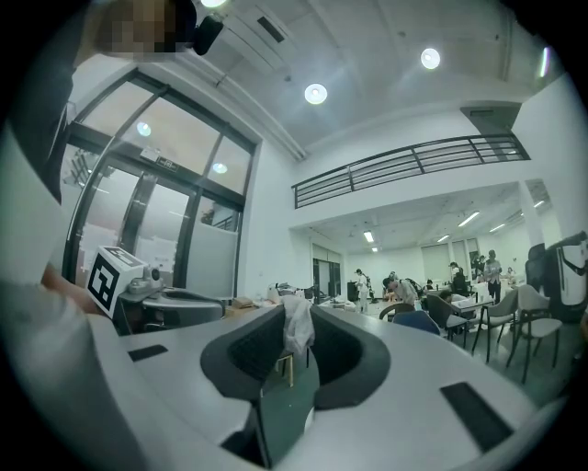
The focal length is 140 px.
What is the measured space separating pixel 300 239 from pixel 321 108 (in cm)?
403.2

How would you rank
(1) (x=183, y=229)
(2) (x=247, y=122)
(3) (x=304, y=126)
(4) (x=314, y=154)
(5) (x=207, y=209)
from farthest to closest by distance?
(4) (x=314, y=154) → (3) (x=304, y=126) → (2) (x=247, y=122) → (5) (x=207, y=209) → (1) (x=183, y=229)

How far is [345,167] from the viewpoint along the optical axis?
352.7 cm

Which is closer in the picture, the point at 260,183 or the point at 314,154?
the point at 260,183

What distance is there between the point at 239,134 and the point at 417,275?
33.358 ft

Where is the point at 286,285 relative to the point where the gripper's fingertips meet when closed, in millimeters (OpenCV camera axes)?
(-207, 976, 2641)

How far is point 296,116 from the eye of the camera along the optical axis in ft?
11.235

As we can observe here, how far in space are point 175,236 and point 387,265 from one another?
9.120 metres

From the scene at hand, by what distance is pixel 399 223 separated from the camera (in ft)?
12.744

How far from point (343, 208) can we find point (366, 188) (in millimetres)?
713

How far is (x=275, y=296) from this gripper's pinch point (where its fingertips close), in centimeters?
252.2

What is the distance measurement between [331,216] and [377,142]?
2653mm

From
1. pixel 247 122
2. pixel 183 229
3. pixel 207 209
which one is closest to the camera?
pixel 183 229

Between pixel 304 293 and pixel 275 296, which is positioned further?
pixel 304 293

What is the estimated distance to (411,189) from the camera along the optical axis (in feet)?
7.664

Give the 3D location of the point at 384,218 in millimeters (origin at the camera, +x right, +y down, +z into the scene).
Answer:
(2572, -491, 3684)

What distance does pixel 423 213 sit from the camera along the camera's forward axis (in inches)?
125.47

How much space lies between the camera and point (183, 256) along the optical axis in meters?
1.973

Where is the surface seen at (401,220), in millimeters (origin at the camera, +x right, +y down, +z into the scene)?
(3185, -455, 3671)

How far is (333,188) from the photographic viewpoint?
3649 millimetres

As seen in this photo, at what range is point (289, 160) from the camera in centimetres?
464.6

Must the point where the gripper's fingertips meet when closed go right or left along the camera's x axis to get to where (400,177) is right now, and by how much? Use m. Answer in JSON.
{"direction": "right", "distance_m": 2.440}

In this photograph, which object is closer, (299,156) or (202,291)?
(202,291)

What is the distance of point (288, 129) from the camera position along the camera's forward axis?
151.95 inches

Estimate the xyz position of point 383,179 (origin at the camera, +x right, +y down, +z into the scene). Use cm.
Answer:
(210.5, -134.2, 293.4)

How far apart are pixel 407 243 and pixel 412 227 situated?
277.3cm

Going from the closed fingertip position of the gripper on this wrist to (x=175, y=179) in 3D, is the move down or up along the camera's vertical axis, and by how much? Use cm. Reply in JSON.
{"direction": "up", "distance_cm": 107.1}
